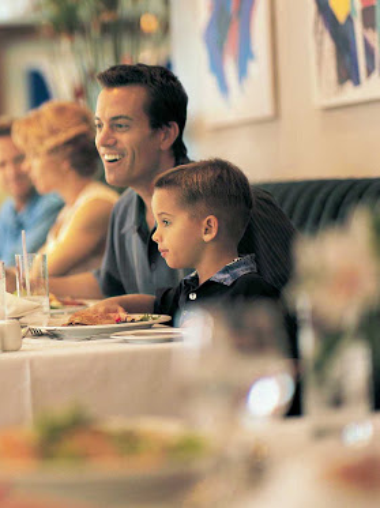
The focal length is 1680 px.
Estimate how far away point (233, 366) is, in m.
1.805
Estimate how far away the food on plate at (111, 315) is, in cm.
287.3
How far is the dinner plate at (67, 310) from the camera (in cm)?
324.7
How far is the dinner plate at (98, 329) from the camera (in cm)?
281.4
